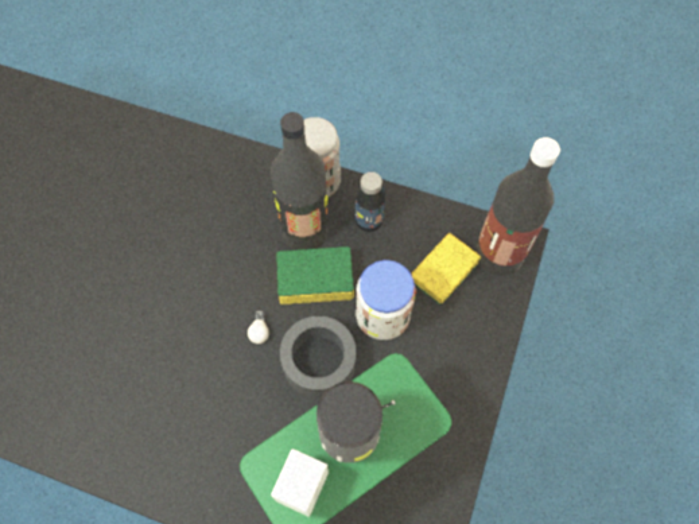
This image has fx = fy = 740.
How much distance lies between the bottle at (369, 202) and the sponge at (314, 275), point to point?
A. 13.7 centimeters B. 22.9 centimeters
Answer: A.
what depth is the sponge at (314, 275) at
A. 110.9 centimeters B. 14.0 centimeters C. 55.6 centimeters D. 27.9 centimeters
Answer: A.
distance camera the bottle at (369, 202)
A. 109.7 centimeters B. 212.1 centimeters
Answer: A.
From the camera's viewpoint, is pixel (524, 85) closer in than pixel (263, 326)?
A. Yes B. No
Answer: B.
Camera-to-pixel (380, 318) range?
A. 102.0 centimeters B. 208.7 centimeters
Answer: A.
Find the real distance, not the image one, between pixel (263, 326) and pixel (53, 356).
A. 32.2 centimeters B. 20.1 centimeters C. 51.4 centimeters
Answer: A.
does pixel (53, 356) sit further than 60 centimeters away from the lens
A. Yes B. No
Answer: A.
Find the real distance, not the image one, between pixel (380, 318) and pixel (345, 291).
A. 10.0 centimeters B. 5.1 centimeters
Answer: A.
